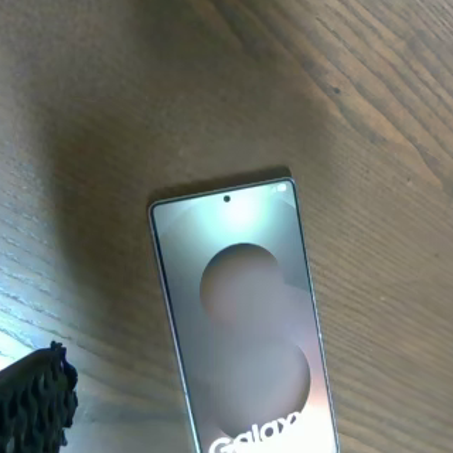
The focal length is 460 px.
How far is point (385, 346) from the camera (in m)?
0.289
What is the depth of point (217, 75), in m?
0.238
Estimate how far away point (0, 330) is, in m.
0.195
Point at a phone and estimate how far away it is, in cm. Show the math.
Pixel: (227, 231)
Edge pixels: (175, 344), (318, 319)
Size in pixels = √((318 − 175)² + (344 − 319)²) = 145 px
Real size ≈ 7.8 cm
Depth = focal length × real size / size in pixels = 460 × 7.8 / 145 = 24.7 cm
